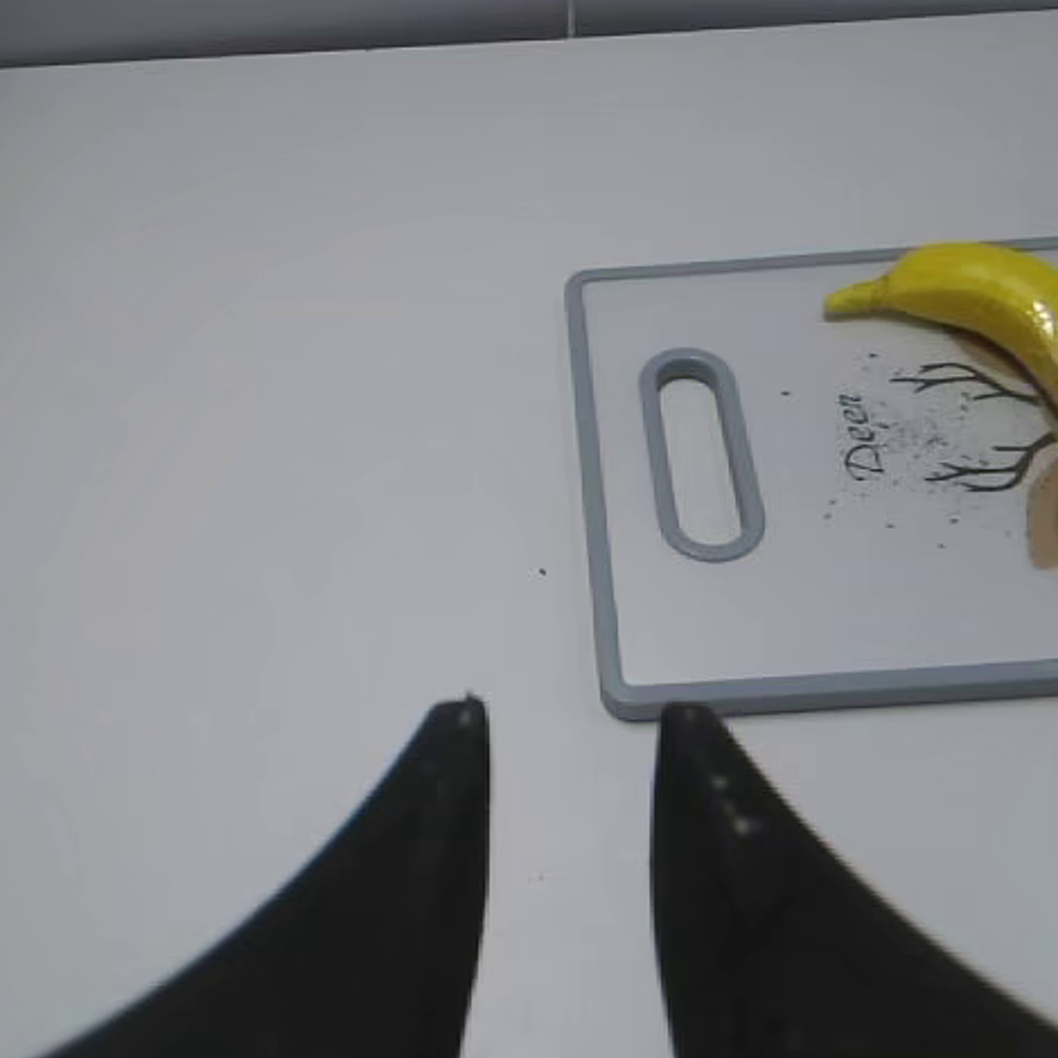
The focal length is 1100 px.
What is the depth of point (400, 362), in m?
0.479
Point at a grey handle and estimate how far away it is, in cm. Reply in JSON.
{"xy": [677, 364], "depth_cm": 46.6}
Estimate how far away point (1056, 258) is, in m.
0.499
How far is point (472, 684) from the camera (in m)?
0.379
